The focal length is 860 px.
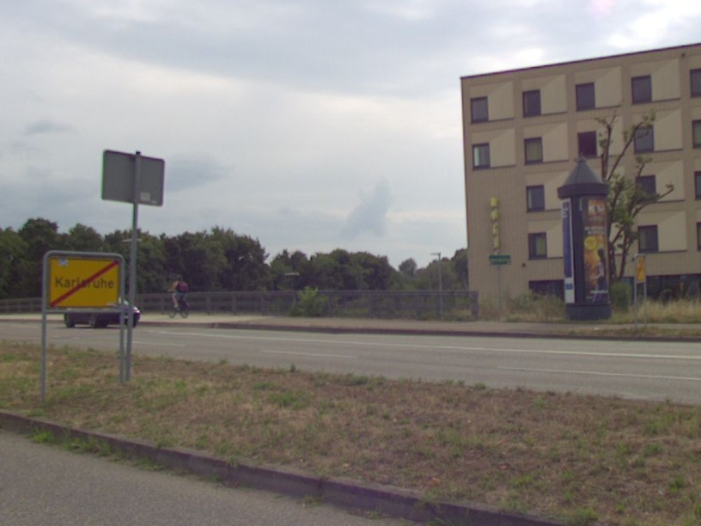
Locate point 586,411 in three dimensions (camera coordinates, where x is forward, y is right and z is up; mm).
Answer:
(7400, 2063, -1259)

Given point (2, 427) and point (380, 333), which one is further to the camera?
point (380, 333)

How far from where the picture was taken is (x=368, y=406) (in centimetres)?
828

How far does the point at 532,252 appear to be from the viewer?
5053 cm

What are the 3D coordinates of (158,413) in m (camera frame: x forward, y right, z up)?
(8.99, -2.00, -1.53)

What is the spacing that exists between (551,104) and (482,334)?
96.8ft

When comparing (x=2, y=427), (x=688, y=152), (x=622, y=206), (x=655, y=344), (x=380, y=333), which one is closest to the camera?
(x=2, y=427)

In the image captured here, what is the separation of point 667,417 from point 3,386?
851cm

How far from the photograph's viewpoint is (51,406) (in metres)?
9.81

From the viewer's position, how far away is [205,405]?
910 centimetres

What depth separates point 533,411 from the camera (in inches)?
297

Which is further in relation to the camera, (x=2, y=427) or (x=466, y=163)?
(x=466, y=163)

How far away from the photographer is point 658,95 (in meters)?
47.6

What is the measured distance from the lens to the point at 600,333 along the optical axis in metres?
22.2

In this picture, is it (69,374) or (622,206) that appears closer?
(69,374)

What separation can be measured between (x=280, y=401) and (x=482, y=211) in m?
43.7

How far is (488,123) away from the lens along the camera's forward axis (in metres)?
51.6

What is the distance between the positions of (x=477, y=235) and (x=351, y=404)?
4386 centimetres

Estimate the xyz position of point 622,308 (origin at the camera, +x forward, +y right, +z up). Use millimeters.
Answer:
(31752, 10188, -1686)

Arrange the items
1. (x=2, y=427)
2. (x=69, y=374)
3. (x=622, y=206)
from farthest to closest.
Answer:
(x=622, y=206)
(x=69, y=374)
(x=2, y=427)

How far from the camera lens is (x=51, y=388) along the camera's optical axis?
10.9 meters

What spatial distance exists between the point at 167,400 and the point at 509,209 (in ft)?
141

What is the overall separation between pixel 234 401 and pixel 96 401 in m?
1.90
